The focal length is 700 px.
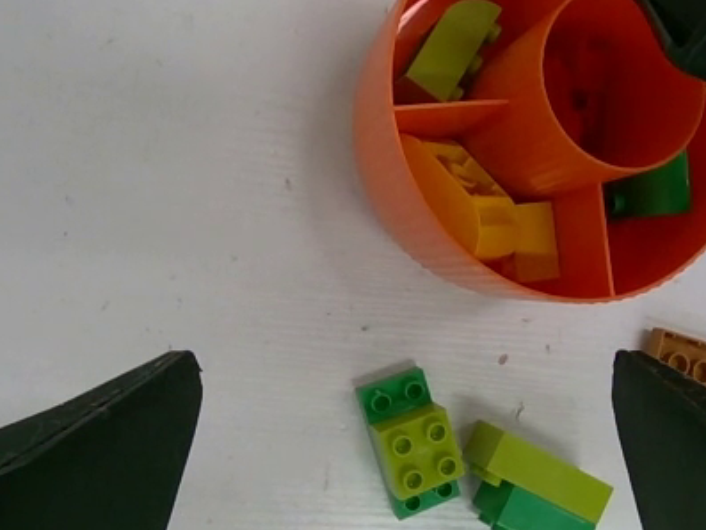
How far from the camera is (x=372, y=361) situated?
323 millimetres

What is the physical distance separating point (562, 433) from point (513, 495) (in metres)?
0.054

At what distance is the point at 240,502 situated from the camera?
0.310 meters

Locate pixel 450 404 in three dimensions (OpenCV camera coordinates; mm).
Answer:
(47, 67, 329)

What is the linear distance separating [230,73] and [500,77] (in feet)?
0.417

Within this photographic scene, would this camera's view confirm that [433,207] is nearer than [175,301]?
Yes

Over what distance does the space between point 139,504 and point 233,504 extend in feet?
0.645

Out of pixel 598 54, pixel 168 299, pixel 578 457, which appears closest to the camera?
pixel 598 54

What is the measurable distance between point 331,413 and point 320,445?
0.015m

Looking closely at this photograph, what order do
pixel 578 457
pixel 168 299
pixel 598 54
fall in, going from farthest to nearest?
1. pixel 578 457
2. pixel 168 299
3. pixel 598 54

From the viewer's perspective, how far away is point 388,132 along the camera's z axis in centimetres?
23.3

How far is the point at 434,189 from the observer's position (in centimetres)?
25.5

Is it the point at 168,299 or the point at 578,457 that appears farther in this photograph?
the point at 578,457

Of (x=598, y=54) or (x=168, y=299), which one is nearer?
(x=598, y=54)

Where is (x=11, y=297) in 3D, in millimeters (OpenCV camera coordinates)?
(-137, 14, 296)

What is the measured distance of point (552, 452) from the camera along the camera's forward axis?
1.109ft

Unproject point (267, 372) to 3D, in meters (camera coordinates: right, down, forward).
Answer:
(-0.037, 0.048, 0.314)

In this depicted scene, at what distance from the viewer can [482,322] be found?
334 mm

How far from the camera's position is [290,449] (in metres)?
0.314

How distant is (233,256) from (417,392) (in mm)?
101

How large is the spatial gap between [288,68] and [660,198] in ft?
0.562

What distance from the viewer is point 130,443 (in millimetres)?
121

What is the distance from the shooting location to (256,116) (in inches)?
12.45
